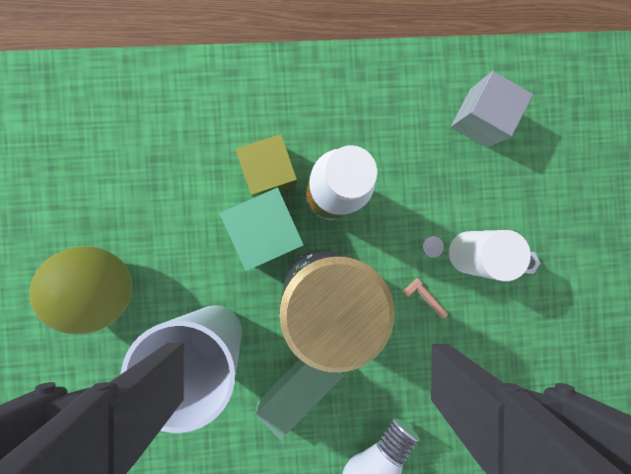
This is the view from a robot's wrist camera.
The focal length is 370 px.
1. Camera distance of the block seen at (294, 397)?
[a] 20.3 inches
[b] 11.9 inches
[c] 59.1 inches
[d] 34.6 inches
b
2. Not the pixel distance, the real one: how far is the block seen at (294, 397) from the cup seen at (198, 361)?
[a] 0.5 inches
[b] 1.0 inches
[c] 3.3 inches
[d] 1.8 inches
c
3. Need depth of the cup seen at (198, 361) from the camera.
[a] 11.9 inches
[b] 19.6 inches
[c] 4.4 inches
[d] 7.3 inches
a
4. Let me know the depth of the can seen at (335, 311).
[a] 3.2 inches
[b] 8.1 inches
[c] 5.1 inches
b
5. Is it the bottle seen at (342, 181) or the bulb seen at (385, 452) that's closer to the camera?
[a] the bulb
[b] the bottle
b
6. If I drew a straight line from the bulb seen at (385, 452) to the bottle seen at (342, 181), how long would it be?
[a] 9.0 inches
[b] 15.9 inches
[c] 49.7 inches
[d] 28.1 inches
a
